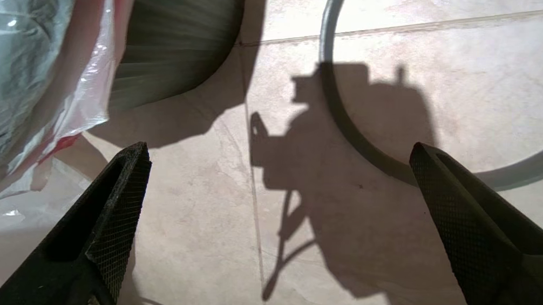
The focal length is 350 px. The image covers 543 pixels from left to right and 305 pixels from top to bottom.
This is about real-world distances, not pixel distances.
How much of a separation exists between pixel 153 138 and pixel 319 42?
20.3 centimetres

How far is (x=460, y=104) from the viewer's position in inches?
12.72

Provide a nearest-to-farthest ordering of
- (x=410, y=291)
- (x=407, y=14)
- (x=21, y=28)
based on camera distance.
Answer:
(x=21, y=28)
(x=407, y=14)
(x=410, y=291)

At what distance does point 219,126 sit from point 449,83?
0.731 feet

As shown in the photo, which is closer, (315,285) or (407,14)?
(407,14)

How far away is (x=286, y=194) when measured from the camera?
371 millimetres

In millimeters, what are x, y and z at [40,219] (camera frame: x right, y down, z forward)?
(-229, 67, 330)

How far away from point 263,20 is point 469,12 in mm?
180

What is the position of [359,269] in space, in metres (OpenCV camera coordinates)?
(0.094, 0.127, 0.375)

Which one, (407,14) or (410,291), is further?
(410,291)

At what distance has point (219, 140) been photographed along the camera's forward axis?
37.2 centimetres

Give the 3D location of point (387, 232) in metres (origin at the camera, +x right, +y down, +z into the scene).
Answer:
(0.119, 0.083, 0.363)

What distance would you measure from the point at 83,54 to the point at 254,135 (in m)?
0.262

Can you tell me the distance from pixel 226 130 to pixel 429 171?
277 mm

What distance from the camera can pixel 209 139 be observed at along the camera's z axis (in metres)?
0.373

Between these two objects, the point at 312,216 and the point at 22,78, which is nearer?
the point at 22,78

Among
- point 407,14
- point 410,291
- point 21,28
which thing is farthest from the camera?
point 410,291

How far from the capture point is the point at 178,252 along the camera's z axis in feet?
1.331

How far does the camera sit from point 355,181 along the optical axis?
358mm

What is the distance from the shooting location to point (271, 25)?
0.342 metres

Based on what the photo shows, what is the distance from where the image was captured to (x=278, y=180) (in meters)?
0.370

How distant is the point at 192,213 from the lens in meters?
0.392

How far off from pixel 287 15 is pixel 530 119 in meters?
0.236
